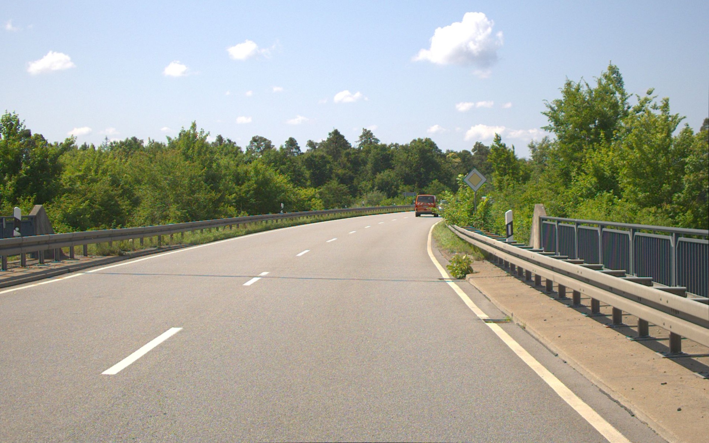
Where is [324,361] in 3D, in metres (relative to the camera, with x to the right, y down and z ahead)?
(-0.27, 1.37, 12.08)

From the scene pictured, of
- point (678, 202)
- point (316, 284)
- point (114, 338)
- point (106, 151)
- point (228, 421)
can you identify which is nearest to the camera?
point (228, 421)

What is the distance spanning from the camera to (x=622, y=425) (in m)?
8.73

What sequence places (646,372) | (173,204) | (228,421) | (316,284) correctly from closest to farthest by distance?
(228,421), (646,372), (316,284), (173,204)

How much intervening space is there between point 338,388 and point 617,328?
197 inches

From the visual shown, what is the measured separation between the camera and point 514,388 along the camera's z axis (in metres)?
10.5

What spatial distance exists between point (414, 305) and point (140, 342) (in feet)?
20.8

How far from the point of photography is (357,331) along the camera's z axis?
49.0 feet

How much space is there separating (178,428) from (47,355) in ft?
13.9

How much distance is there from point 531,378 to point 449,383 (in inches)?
30.5

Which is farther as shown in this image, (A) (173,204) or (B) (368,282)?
(A) (173,204)

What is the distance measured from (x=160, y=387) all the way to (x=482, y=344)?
4.54 m

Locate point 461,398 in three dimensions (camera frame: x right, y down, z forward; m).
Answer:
(0.86, 1.41, 9.93)

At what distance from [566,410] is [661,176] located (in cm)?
2911

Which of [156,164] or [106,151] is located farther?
[106,151]

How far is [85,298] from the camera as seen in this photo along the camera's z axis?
772 inches

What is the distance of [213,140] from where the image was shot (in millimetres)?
75863

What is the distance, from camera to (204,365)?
11747mm

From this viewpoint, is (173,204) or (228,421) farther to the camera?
(173,204)

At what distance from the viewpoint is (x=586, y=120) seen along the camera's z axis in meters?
45.0

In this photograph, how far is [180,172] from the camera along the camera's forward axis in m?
64.0

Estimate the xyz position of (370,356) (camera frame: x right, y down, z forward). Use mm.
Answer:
(187, 1384, 12616)

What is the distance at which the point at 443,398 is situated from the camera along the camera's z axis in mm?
9868
